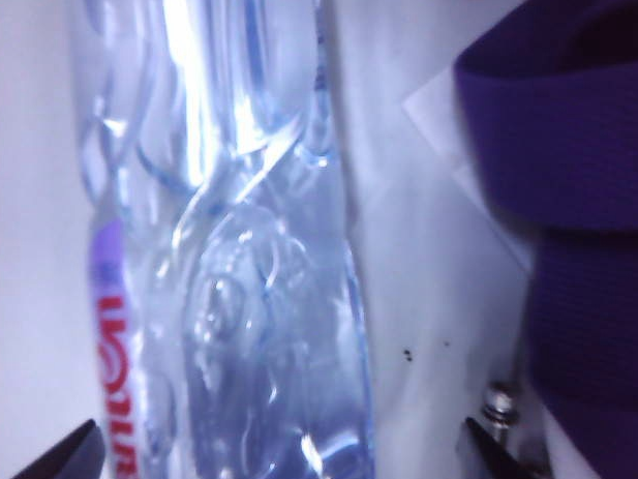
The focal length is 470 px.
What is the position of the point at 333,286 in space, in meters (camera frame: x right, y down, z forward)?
(0.004, 0.014, 0.137)

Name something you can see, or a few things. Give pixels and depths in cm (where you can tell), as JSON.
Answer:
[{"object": "clear bottle", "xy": [247, 247]}, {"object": "purple strap", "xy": [576, 197], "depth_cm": 9.8}]

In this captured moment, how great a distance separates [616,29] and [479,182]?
0.052m

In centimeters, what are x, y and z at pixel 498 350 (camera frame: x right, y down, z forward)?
(5.1, 3.1, 13.3)

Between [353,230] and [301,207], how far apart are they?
0.65 inches

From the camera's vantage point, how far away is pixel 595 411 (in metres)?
0.093

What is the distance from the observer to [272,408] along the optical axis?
13.7cm

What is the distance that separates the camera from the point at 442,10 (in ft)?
0.442

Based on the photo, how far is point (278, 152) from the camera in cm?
13.7

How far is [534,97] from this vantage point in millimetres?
94

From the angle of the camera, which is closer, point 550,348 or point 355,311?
point 550,348

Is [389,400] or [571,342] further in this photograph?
[389,400]

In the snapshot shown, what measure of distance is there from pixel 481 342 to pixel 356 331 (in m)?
0.035

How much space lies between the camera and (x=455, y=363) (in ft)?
0.441

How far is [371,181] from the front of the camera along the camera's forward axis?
0.449 feet

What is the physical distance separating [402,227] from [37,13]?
13.1 cm

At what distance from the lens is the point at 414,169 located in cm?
13.5
